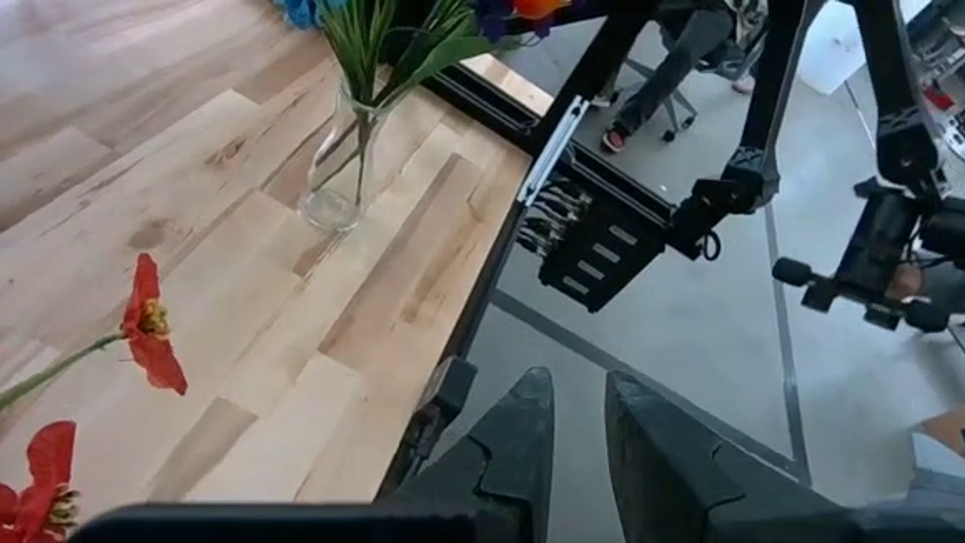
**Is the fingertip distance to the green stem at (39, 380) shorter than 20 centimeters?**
No

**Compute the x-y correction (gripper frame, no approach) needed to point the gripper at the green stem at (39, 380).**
Left by 32.3 centimeters / down by 10.4 centimeters

